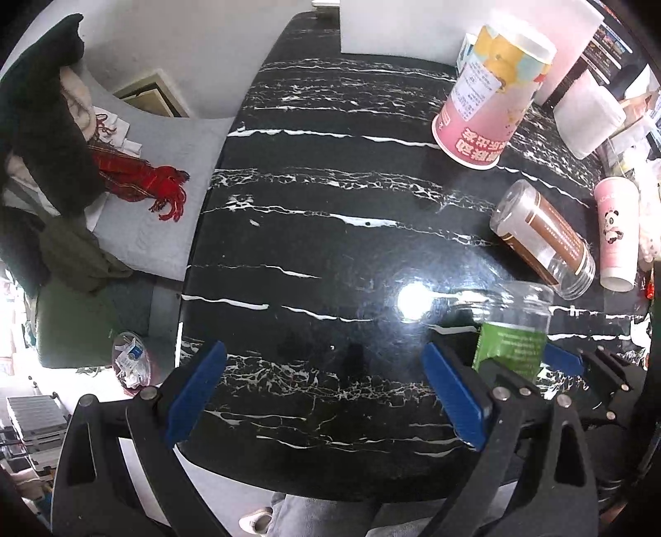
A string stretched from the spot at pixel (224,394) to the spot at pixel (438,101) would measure 41.3 cm.
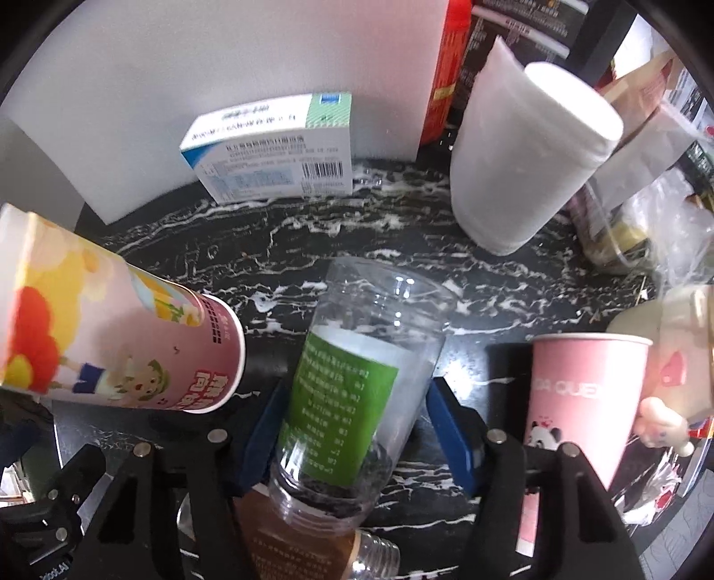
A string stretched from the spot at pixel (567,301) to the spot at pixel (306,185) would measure 23.3 cm.
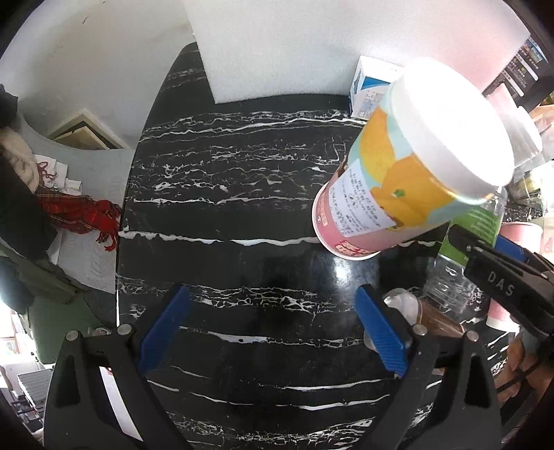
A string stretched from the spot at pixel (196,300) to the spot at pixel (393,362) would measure 18.8 cm.
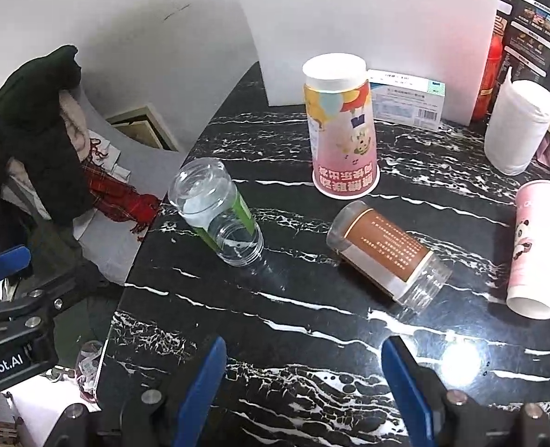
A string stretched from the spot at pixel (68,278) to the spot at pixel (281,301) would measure 22.8 cm.
